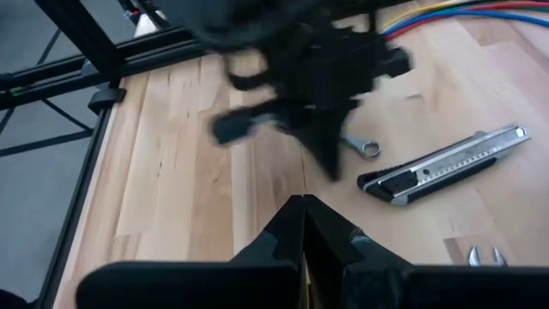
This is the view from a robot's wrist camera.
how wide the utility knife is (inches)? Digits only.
1.2

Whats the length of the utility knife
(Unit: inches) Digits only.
5.7

